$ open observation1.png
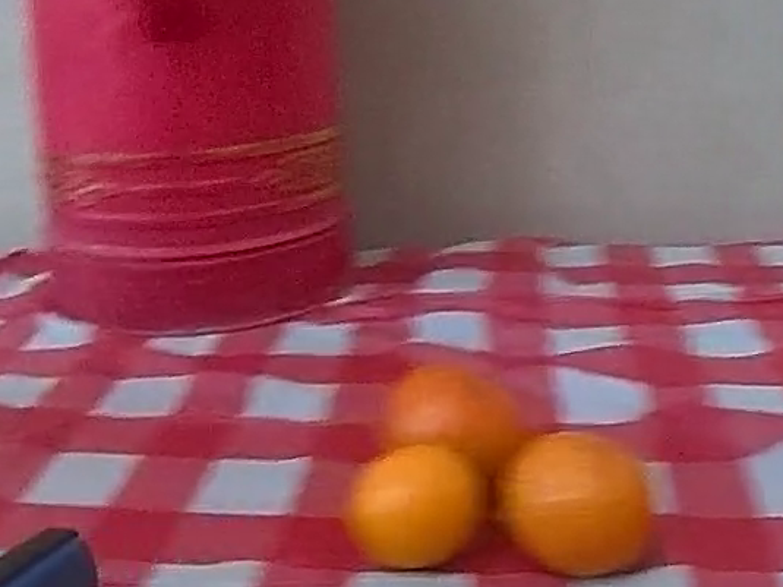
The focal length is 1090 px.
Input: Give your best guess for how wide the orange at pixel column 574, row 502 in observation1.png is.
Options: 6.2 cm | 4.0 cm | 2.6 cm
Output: 4.0 cm
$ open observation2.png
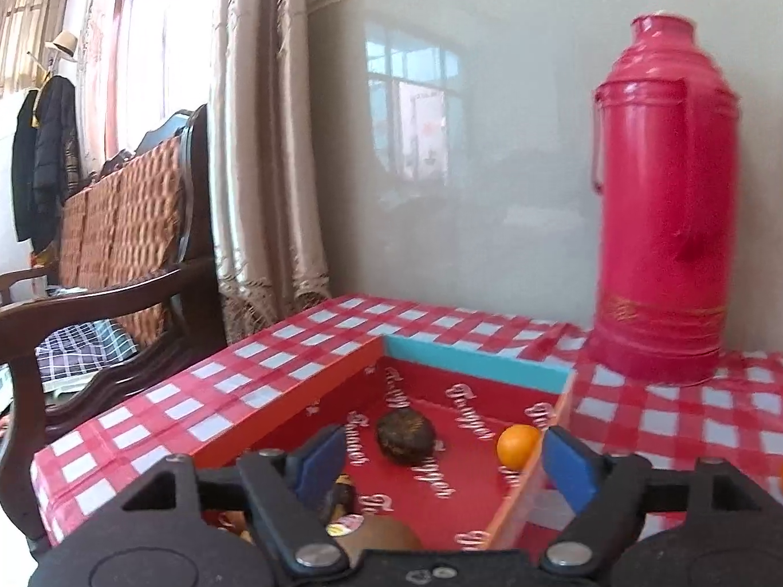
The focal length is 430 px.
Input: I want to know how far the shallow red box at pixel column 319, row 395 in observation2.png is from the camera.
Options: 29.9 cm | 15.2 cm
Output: 29.9 cm
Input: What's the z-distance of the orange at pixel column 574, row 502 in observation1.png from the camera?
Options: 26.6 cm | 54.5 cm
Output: 26.6 cm
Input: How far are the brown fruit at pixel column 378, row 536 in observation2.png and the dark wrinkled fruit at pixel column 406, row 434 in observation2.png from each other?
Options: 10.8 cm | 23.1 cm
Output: 10.8 cm
